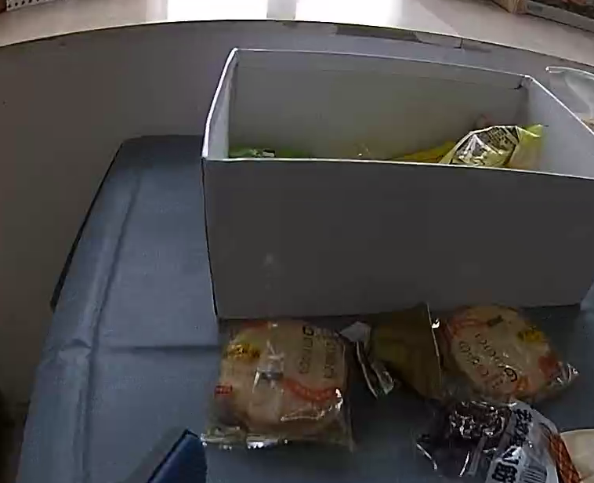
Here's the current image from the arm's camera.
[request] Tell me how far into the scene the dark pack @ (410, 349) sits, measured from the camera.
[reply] 27.0 centimetres
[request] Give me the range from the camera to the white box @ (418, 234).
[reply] 28.2 centimetres
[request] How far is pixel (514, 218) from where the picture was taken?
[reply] 27.8 centimetres
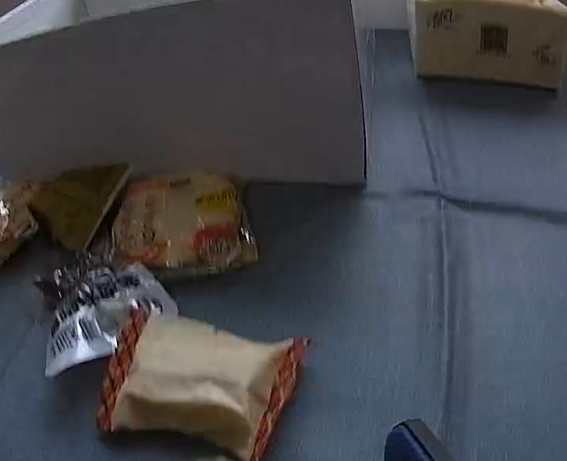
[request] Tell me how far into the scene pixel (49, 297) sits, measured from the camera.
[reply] 23.5 centimetres
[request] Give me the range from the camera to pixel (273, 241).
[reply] 25.6 centimetres
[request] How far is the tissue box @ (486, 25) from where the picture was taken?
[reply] 33.4 centimetres
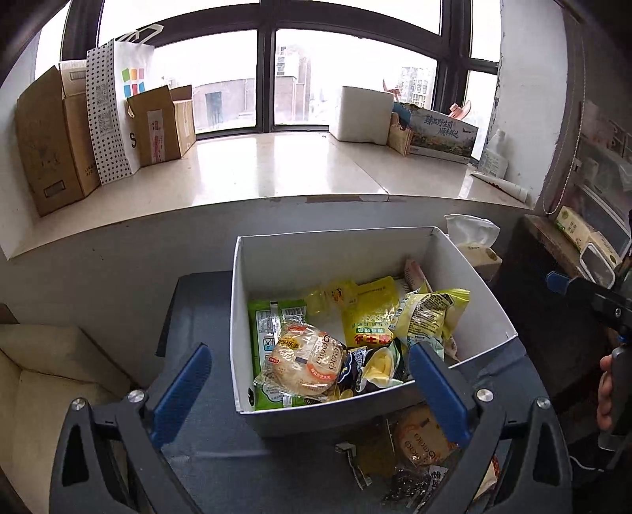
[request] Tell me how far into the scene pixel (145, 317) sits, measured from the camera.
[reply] 44.5 centimetres
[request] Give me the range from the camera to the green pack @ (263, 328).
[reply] 29.2 centimetres
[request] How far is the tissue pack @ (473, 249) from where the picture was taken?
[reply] 36.5 centimetres
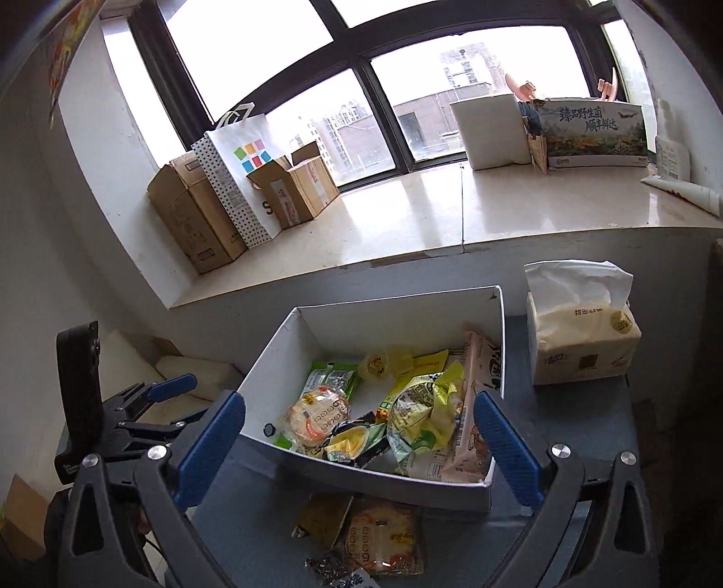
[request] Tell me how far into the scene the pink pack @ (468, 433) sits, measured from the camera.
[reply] 23.0 centimetres
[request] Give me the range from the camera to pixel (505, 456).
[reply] 7.7 centimetres
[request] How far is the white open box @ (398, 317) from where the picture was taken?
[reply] 34.6 centimetres
